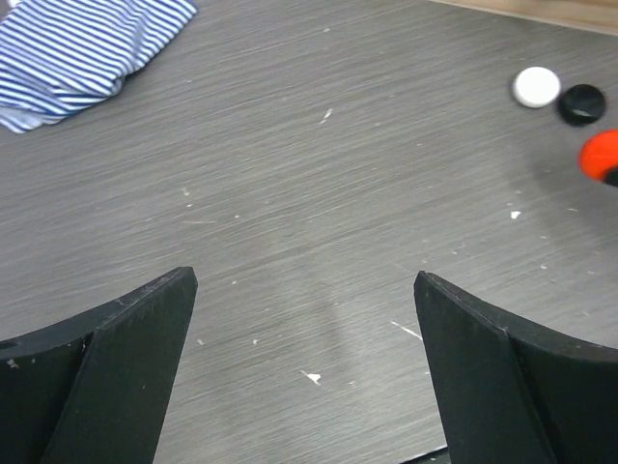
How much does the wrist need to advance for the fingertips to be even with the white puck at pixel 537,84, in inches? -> Around 12.9 in.
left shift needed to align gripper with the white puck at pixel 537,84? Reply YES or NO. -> NO.
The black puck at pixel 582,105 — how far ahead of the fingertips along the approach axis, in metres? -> Around 0.301 m.
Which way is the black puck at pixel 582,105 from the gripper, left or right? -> Right.
